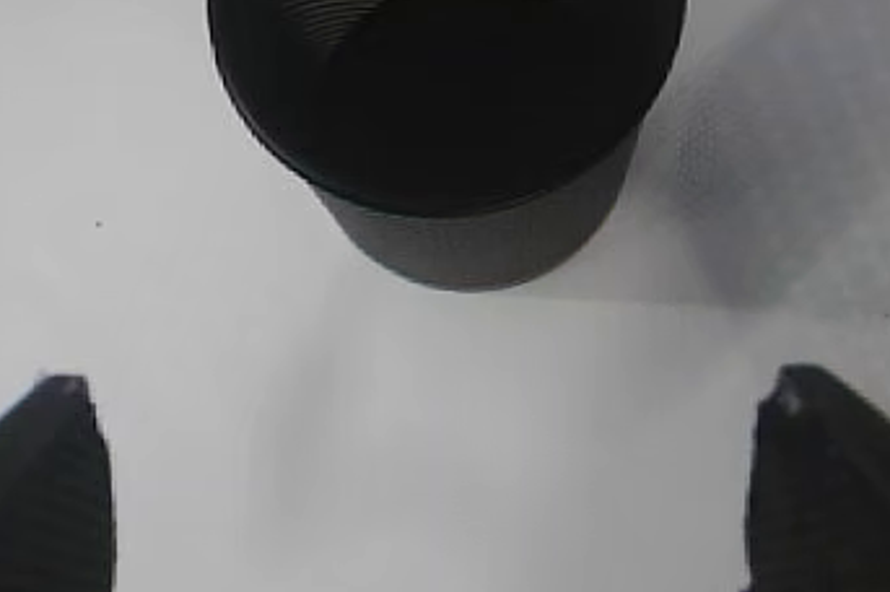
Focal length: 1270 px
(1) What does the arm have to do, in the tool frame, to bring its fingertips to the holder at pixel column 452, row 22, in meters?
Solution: 0.01m right; 0.03m down; 0.20m forward.
